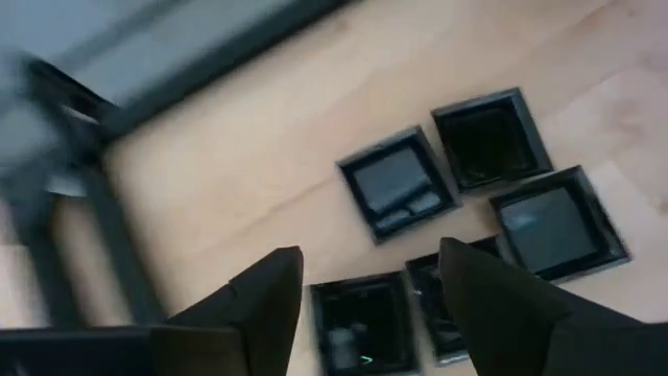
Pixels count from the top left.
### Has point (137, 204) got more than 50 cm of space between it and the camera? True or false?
false

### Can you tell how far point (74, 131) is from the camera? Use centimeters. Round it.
I'd estimate 25 cm.

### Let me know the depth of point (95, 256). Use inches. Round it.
Maybe 10 in.

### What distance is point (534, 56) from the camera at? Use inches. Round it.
Looks like 10 in.

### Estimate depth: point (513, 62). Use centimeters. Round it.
It's roughly 25 cm from the lens.

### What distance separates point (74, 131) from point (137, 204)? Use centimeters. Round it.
The distance is about 7 cm.

